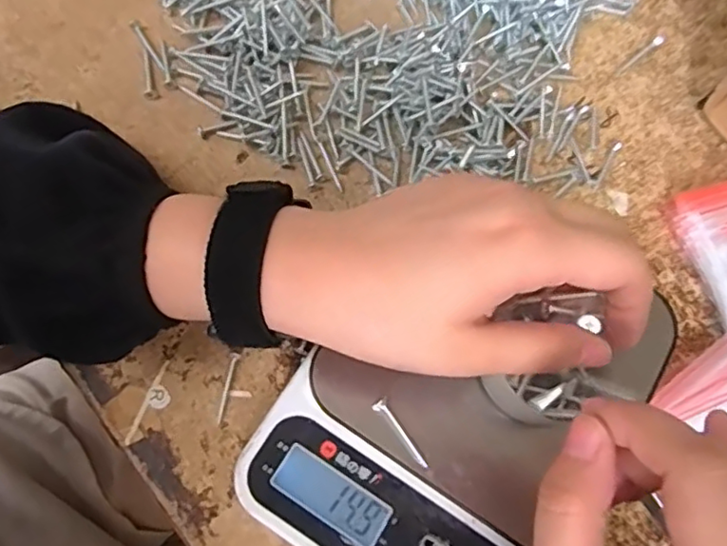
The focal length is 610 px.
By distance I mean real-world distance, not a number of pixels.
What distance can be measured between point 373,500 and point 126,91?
0.252 metres

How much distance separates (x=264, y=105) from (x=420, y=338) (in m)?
0.186

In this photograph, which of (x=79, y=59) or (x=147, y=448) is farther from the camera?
(x=79, y=59)

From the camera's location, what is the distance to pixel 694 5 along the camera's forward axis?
1.370ft

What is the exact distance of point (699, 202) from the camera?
0.348m

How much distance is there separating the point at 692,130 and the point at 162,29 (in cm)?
32.4

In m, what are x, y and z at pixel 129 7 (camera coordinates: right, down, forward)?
(-0.138, -0.157, 0.356)

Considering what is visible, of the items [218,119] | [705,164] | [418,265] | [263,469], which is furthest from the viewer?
[705,164]

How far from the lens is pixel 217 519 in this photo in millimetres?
278

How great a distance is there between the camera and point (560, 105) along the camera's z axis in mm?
371

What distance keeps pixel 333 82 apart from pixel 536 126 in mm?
122

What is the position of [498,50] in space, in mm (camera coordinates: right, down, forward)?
(82, -135, 376)

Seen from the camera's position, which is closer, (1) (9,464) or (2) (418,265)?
(2) (418,265)

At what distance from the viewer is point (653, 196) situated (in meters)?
0.366

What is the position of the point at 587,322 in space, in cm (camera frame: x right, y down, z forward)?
(8.3, 1.9, 23.3)

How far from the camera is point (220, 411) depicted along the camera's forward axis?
0.291m

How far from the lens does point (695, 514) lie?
157mm

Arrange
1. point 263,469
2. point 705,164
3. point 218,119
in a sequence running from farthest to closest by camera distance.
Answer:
point 705,164 > point 218,119 > point 263,469

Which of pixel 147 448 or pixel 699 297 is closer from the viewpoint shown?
pixel 147 448

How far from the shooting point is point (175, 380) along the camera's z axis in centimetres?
29.4

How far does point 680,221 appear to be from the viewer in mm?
351

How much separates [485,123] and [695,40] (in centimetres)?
16.7
